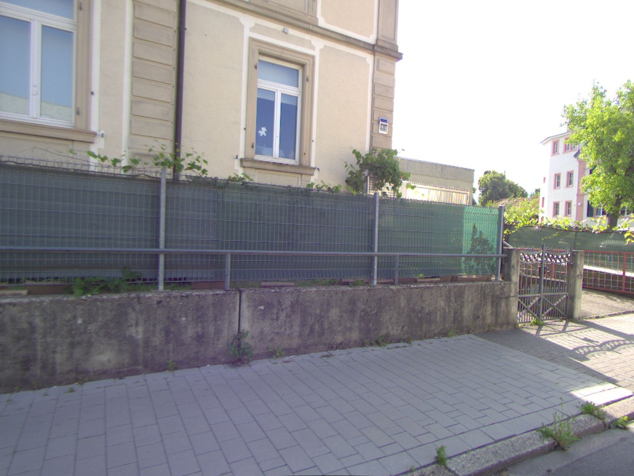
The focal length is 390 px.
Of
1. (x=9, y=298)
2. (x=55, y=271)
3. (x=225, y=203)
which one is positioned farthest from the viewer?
(x=225, y=203)

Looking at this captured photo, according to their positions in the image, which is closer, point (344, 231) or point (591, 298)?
point (344, 231)

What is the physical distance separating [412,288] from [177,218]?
9.86 ft

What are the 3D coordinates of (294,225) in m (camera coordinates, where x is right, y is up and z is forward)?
(-0.25, 0.14, 4.43)

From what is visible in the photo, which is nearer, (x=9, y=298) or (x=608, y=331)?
(x=9, y=298)

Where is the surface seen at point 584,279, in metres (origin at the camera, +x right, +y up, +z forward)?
(7.45, -1.10, 10.61)

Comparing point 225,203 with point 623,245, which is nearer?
point 225,203

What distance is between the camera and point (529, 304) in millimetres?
7517

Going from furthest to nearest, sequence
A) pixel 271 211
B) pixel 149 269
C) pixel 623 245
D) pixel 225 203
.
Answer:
pixel 623 245 > pixel 271 211 > pixel 225 203 > pixel 149 269

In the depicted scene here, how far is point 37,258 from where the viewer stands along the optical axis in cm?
341

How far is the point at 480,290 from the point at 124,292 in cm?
463

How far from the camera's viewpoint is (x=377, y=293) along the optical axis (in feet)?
15.9

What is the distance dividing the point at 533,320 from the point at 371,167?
13.2 ft

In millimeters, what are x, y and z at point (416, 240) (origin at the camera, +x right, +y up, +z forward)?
(1374, -39, 5331)

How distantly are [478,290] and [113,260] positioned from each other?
4.73m

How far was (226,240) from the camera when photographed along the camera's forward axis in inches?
162

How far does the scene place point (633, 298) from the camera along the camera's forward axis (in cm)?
880

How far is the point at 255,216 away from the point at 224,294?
87cm

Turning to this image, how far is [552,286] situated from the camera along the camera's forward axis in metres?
7.11

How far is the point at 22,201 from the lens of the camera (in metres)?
3.32

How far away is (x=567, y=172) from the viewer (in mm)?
38635

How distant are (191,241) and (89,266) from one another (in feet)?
2.97

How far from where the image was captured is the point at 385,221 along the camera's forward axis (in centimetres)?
508
